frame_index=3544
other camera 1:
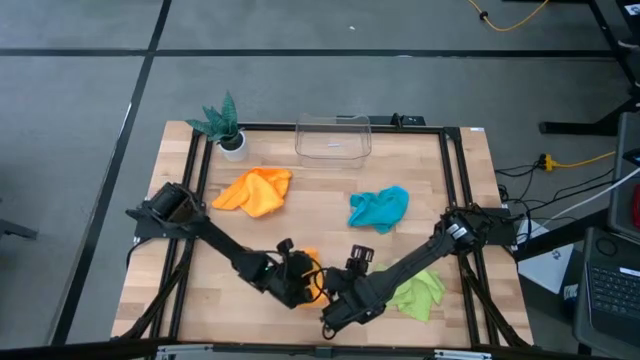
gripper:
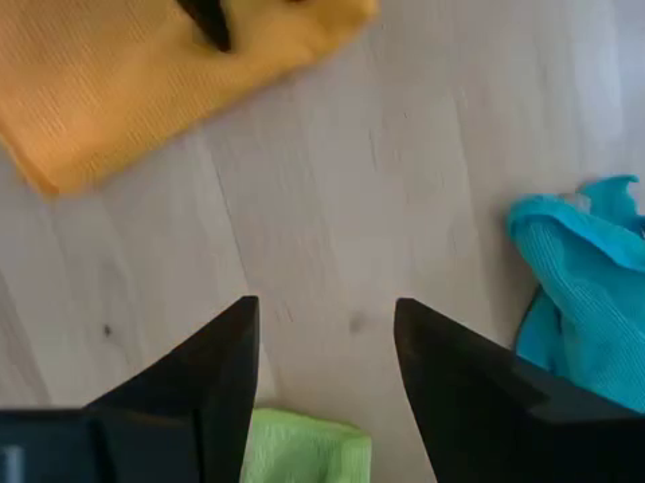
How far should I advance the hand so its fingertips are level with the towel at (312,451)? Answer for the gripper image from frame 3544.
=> 63 mm ahead.
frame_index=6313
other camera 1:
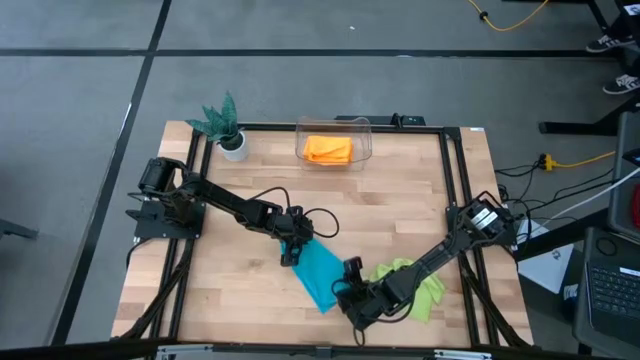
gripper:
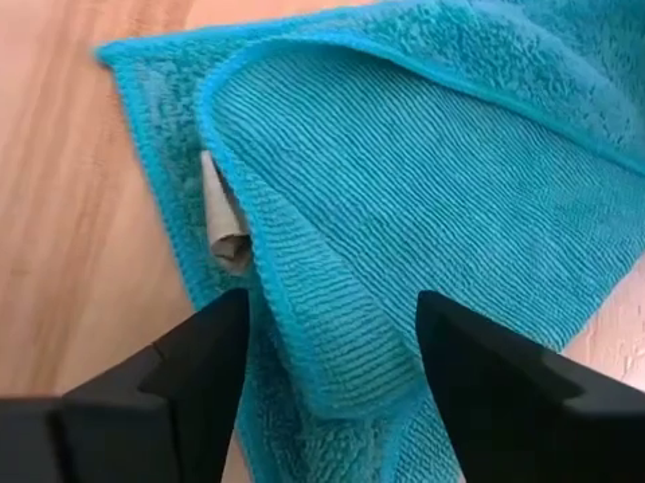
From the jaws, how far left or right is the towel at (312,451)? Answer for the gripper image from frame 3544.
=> Roughly 4 mm to the left.
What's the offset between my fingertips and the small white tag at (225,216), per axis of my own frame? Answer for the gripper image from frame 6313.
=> Estimate: 30 mm to the left, 22 mm up and 15 mm forward.
